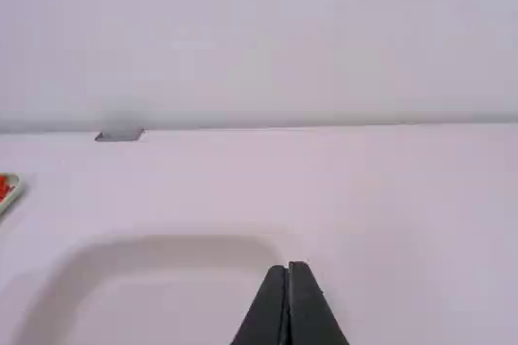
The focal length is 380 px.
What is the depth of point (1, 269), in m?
0.35
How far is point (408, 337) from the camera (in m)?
0.28
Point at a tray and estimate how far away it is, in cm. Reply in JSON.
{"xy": [13, 180], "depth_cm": 45.6}
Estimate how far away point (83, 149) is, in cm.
53.2
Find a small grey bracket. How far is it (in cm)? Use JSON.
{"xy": [115, 134], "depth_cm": 57.3}
